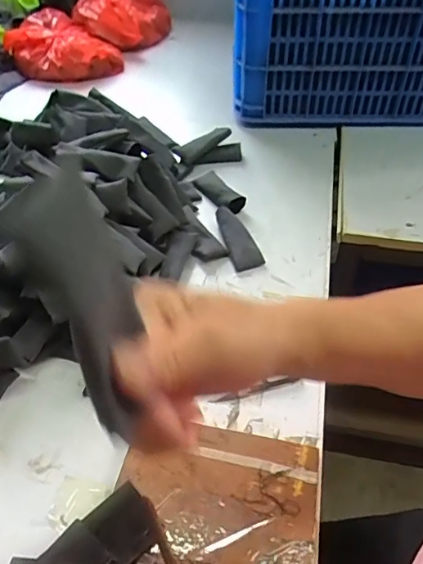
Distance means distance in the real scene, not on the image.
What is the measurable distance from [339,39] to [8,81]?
2.405 feet

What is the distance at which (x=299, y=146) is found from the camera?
2.823 ft

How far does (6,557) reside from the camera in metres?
0.406

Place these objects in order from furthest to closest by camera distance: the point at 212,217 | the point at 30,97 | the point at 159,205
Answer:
the point at 30,97 → the point at 212,217 → the point at 159,205

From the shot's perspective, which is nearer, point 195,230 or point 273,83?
point 195,230

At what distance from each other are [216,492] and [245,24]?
686 mm

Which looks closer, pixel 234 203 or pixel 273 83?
pixel 234 203

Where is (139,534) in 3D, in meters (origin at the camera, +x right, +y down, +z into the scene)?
(-0.060, 0.211, 0.401)

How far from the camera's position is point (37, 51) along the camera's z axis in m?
1.052

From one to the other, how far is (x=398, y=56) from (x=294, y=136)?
0.681 ft

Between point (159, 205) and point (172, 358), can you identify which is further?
point (159, 205)

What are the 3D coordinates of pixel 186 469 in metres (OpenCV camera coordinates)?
(-0.023, 0.172, 0.442)

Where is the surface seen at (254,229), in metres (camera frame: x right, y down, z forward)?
(0.062, -0.074, 0.688)

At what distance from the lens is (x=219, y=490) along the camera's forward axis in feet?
1.418

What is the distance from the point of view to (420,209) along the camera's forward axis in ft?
2.349

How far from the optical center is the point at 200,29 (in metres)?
1.090

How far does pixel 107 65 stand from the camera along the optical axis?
41.32 inches

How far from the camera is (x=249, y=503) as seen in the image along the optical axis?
42.4cm

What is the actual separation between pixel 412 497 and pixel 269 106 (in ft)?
3.081

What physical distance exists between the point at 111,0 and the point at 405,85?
70.7cm

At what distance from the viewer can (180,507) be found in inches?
16.42

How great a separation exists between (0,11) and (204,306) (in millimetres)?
1259

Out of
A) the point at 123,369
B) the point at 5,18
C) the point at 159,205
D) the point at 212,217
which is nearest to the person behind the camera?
the point at 123,369
